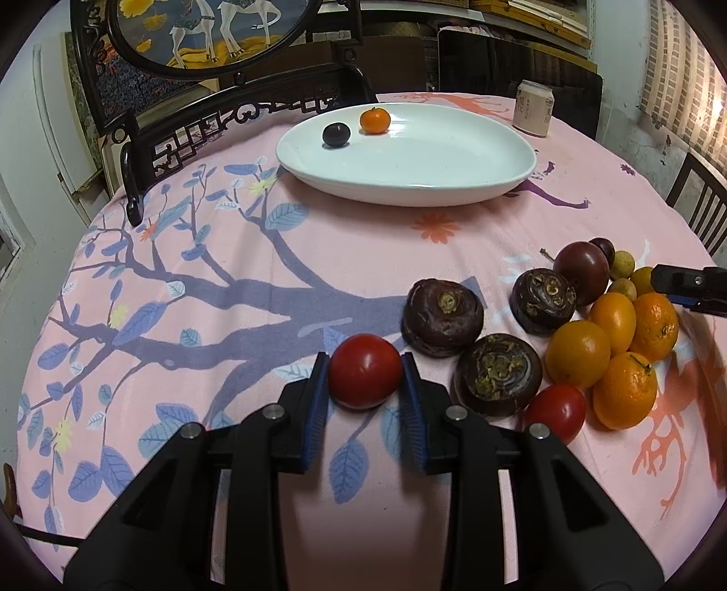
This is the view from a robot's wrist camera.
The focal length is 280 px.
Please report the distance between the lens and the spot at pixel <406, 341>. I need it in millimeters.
I'd say 137 mm.
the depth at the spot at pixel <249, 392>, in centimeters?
Maybe 12.1 cm.
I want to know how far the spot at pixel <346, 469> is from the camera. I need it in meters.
Approximately 0.099 m.
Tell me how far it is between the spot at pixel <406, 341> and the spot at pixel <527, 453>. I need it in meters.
Looks like 0.085 m.
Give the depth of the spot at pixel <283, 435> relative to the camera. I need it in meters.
It's about 0.070 m away.
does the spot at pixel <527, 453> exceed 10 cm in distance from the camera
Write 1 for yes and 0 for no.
0
